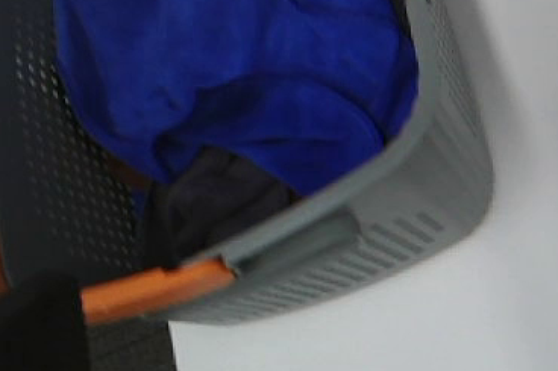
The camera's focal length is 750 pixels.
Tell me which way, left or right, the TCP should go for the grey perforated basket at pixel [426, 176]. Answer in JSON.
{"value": "right"}
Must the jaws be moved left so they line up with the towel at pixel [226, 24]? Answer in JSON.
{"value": true}
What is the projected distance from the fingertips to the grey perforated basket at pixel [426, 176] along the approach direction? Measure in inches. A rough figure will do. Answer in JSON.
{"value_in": 9}
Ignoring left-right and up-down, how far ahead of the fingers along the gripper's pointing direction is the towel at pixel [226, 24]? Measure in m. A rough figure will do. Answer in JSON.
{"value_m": 0.41}
